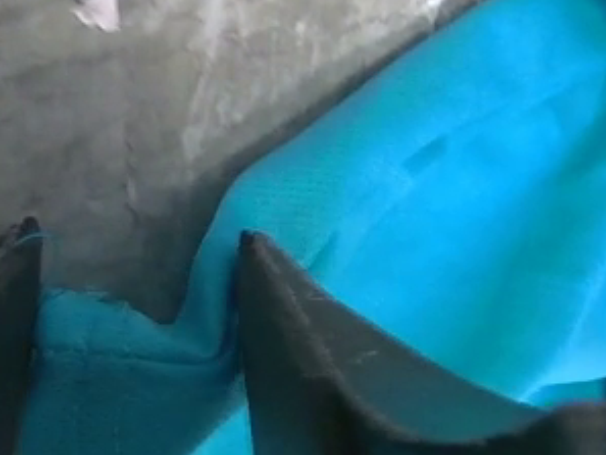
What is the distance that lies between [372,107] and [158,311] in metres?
0.068

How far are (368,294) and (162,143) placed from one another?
7.4 centimetres

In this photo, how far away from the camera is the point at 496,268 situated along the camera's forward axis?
239 mm

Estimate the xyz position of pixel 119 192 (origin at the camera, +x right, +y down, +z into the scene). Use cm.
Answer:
(-3.7, -0.7, 15.8)

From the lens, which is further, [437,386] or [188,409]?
[188,409]

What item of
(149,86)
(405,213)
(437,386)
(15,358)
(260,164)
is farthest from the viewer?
(405,213)

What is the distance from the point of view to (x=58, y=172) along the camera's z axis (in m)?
0.147

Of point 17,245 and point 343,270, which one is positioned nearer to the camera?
point 17,245

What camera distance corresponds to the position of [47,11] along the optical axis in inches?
5.34

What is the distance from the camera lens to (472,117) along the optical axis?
0.208m

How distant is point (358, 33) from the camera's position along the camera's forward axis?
191 millimetres

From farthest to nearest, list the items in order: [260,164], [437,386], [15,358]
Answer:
[260,164], [15,358], [437,386]

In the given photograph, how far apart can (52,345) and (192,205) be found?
0.147 feet

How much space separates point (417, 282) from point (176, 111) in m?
0.091

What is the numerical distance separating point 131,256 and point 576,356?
15.3cm

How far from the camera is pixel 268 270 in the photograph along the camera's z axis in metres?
0.122

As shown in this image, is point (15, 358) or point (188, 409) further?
point (188, 409)

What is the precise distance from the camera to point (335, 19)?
0.185 m

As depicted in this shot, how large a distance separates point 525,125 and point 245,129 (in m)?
0.098

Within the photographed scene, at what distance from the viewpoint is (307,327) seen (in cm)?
9.9

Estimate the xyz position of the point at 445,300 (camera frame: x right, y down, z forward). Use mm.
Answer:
(38, 19, 230)

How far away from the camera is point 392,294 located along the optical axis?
21.7 cm

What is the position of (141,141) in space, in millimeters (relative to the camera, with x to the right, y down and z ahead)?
(-33, -17, 158)
